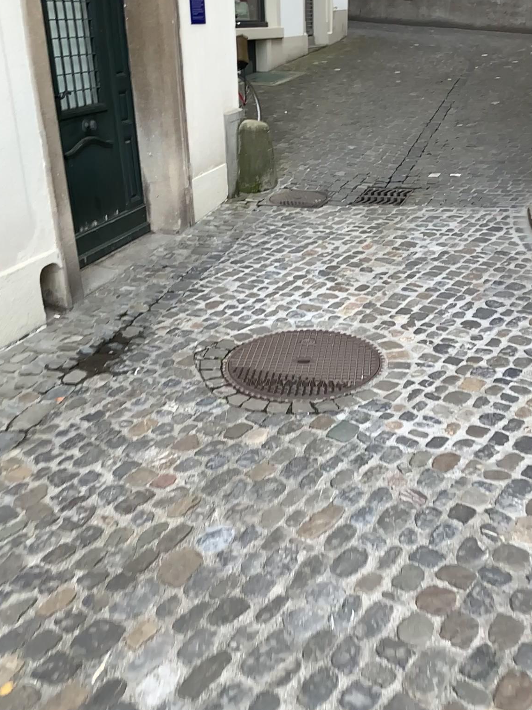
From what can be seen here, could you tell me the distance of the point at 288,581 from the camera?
6.68 feet

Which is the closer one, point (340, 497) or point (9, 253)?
point (340, 497)

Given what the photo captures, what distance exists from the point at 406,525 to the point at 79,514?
1.04 meters

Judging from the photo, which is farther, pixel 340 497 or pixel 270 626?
pixel 340 497

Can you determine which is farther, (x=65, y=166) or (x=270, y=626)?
(x=65, y=166)

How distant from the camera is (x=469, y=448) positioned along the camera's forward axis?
259 centimetres

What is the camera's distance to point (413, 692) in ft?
5.49

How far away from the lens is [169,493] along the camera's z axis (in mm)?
2457

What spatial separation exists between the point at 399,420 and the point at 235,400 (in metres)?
0.68

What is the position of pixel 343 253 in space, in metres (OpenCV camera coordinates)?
(0.49, -0.64, 4.67)

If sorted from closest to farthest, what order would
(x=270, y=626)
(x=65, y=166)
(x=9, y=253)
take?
(x=270, y=626) → (x=9, y=253) → (x=65, y=166)

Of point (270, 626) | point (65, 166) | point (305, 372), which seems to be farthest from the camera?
point (65, 166)

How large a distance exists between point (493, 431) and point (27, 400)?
6.16 ft

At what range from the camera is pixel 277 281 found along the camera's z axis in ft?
14.0

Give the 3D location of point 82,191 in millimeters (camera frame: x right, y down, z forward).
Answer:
(-1123, -1005, 4588)

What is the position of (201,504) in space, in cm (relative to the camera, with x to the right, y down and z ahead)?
(-21, 48, 239)

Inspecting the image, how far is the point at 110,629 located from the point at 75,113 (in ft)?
11.3

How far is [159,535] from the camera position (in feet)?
7.40

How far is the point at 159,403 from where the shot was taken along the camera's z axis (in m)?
3.04

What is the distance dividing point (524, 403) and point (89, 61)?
3.29 metres

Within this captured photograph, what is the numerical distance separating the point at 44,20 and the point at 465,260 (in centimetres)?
276

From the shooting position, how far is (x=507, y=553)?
2.08m

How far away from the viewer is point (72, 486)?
2518 millimetres
